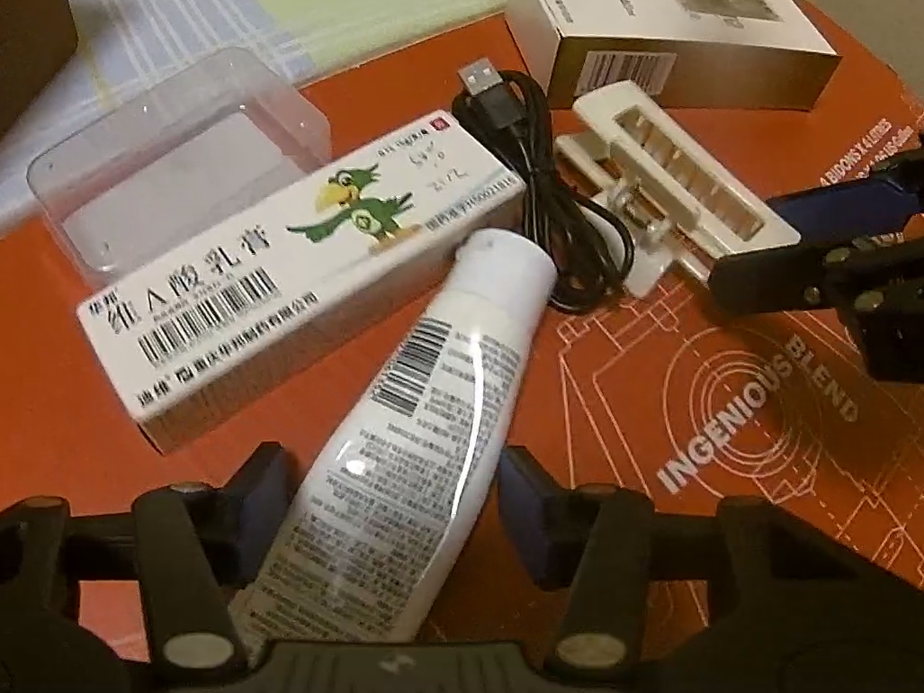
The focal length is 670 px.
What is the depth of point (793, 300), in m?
0.16
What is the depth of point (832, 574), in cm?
6.6
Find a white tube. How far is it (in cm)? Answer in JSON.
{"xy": [385, 510], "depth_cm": 14.2}
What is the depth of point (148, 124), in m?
0.22
